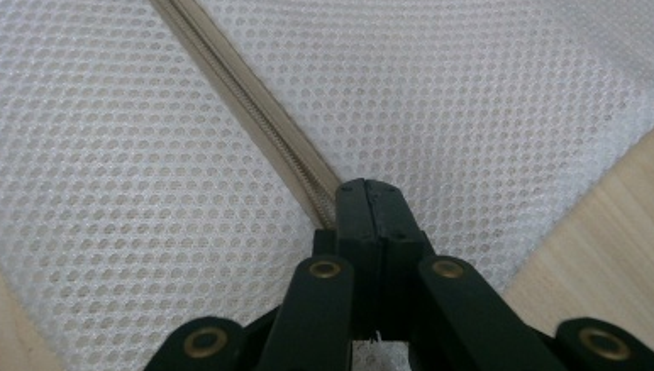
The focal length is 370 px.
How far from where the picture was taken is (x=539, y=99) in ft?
0.421

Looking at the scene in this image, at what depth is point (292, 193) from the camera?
10.0cm

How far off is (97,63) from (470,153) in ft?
0.415

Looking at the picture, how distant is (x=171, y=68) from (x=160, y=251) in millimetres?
60

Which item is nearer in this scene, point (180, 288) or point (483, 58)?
point (180, 288)

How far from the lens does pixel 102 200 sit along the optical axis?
11.1cm

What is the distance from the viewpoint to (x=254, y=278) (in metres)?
0.097

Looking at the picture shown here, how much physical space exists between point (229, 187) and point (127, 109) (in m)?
0.042

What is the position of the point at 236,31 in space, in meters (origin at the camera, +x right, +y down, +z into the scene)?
(-0.031, -0.052, 0.126)

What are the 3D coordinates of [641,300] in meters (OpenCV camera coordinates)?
(0.100, 0.037, 0.114)

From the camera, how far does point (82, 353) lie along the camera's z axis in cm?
10.0

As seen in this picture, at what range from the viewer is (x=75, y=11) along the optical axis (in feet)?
0.414

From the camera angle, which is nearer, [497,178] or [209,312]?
[209,312]

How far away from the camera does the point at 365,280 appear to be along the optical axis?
0.072 metres

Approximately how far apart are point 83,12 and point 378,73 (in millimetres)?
102

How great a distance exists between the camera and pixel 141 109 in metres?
0.119

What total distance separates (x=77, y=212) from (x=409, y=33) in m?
0.123

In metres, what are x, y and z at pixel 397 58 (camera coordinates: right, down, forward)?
(0.025, -0.045, 0.129)

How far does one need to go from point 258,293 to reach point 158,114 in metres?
0.067

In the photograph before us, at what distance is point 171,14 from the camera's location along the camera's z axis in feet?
0.419

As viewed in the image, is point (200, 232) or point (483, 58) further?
point (483, 58)
